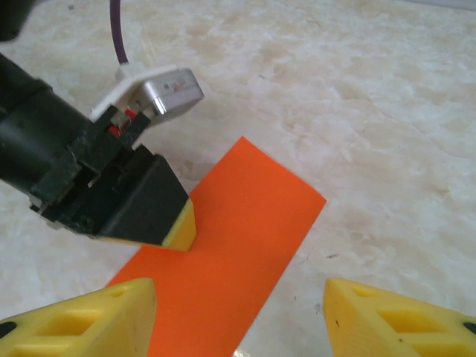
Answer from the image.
The fingertips would come level with the orange sheet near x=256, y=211 after a forward move of 5.9in.
I need to move sideways to line up with the orange sheet, and the move is 0.6in to the right.
